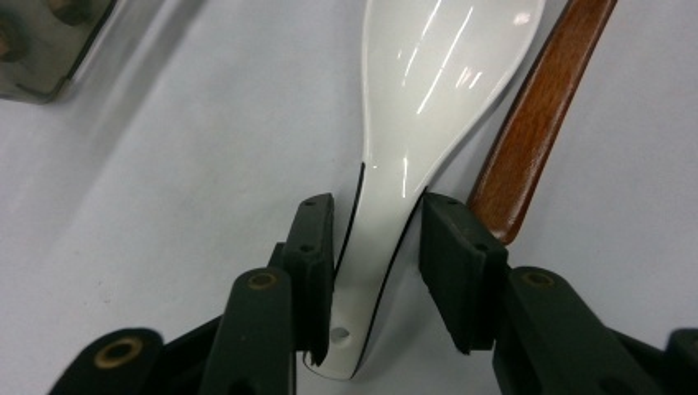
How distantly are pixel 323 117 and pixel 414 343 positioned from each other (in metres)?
0.075

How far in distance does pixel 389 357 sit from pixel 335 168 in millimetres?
62

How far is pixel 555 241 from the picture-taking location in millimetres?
104

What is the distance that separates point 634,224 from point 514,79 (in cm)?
5.4

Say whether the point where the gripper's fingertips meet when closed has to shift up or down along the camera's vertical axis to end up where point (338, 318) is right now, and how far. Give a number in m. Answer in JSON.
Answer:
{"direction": "down", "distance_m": 0.024}

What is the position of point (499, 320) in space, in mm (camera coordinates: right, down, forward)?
(29, 24, 68)

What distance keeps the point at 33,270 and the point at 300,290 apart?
0.371 ft

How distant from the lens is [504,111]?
10.3 cm

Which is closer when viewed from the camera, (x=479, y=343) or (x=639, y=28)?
(x=479, y=343)

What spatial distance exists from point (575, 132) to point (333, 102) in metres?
0.070

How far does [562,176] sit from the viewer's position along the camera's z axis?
103 millimetres

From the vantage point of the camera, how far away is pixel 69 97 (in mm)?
116

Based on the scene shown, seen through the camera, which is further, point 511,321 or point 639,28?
point 639,28

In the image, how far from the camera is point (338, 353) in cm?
9.2

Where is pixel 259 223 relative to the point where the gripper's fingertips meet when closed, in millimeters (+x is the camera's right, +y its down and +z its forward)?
(-38, 2, 0)

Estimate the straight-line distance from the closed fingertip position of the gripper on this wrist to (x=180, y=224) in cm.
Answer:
6.5

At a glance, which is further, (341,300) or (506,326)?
(341,300)

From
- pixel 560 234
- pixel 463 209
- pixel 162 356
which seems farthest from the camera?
pixel 560 234

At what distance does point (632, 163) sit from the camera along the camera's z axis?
0.329 ft

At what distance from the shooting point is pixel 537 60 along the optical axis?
97mm

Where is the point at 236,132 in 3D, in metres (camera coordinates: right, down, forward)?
(-0.035, -0.020, 0.111)

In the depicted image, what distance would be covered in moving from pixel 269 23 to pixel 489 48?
0.065 metres

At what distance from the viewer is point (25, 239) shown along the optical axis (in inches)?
4.77

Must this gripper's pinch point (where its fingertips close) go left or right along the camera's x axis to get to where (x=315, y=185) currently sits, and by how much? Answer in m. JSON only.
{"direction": "left", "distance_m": 0.020}

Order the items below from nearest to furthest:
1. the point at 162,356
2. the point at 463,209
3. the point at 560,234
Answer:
the point at 162,356 < the point at 463,209 < the point at 560,234

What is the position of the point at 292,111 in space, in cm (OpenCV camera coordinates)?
(-1.7, -2.6, 10.9)

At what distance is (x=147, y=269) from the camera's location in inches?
4.63
